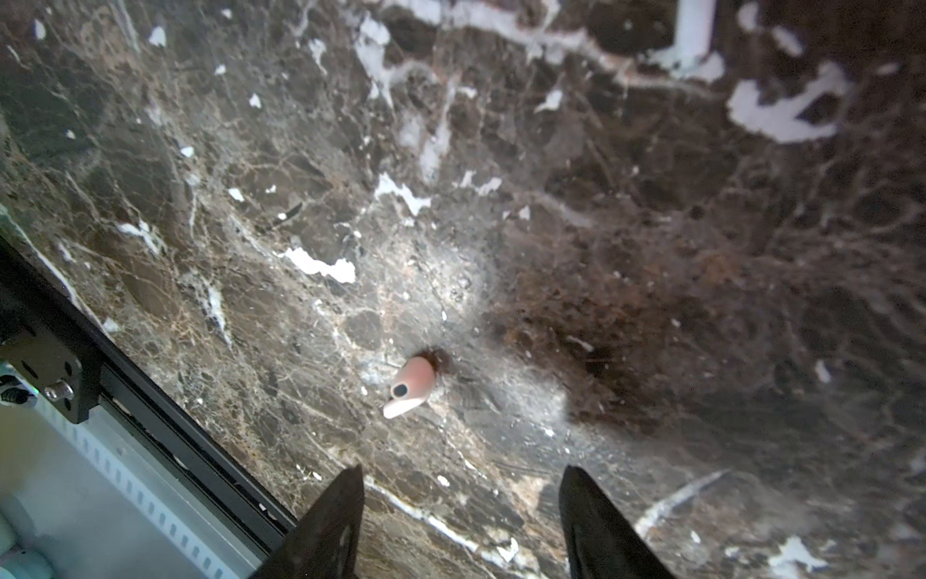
<question>If your eyes travel up the frame, which of the tiny pink earbud seen at <413, 382> or the marble is the final one they meet?</question>
<answer>the marble</answer>
<question>Which side of the frame, right or left, would you cut away to lose the tiny pink earbud seen at <413, 382> while keeping the marble?</question>
<answer>left</answer>
<question>Is it true that the marble is anywhere but the right half of the image?</question>
<answer>no</answer>
